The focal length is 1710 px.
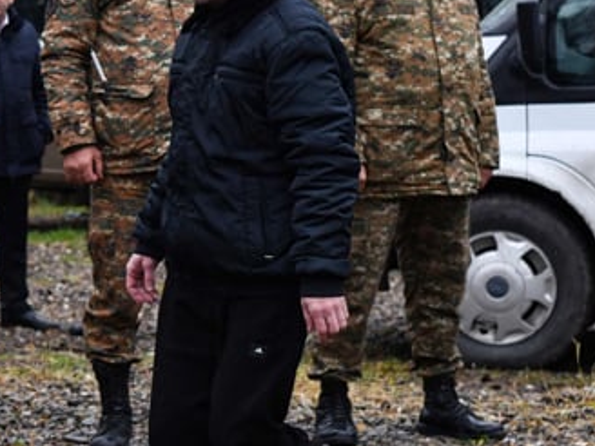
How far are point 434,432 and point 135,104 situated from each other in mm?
1624

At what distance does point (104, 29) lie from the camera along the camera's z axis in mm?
5638

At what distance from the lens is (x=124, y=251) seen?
220 inches

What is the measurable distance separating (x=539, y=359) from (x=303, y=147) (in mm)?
4014

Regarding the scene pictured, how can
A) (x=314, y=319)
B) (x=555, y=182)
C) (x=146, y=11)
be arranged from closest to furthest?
(x=314, y=319)
(x=146, y=11)
(x=555, y=182)

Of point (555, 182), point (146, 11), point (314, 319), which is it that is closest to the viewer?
point (314, 319)

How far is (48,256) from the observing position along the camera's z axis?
44.6 ft

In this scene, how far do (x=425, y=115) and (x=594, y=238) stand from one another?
2057 mm

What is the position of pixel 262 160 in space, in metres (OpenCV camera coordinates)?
(-0.09, -0.15, 4.15)

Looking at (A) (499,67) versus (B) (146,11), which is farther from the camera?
(A) (499,67)

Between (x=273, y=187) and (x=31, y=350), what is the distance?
4.91m

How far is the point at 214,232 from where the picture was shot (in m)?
4.13

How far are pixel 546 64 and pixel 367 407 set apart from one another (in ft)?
6.37

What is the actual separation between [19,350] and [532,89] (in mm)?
2990

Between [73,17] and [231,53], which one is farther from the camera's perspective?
[73,17]

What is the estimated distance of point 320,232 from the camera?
402 cm

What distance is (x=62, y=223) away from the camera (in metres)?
16.4

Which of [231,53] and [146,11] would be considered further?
[146,11]

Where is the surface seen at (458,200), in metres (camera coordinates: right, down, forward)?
(0.57, -0.08, 6.03)

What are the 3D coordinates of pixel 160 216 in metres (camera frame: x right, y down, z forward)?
(-0.36, -0.02, 4.45)

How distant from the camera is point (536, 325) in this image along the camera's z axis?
7.85m

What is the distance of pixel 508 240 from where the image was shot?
7837mm

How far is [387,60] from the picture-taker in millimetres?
6018
